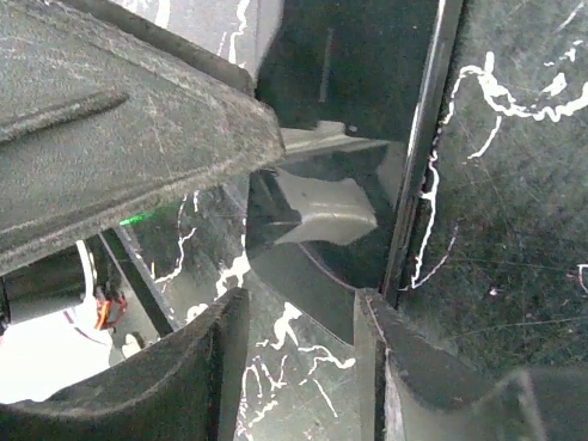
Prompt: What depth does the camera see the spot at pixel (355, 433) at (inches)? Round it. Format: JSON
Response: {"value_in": 7}

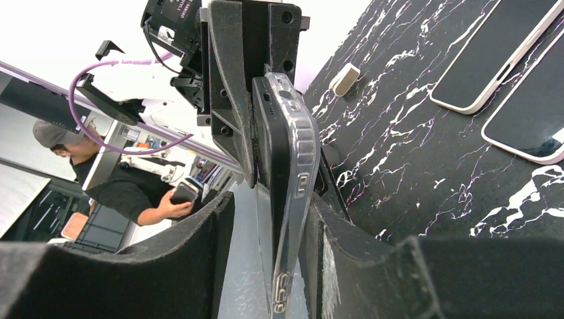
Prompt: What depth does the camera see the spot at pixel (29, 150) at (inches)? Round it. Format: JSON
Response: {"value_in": 108}

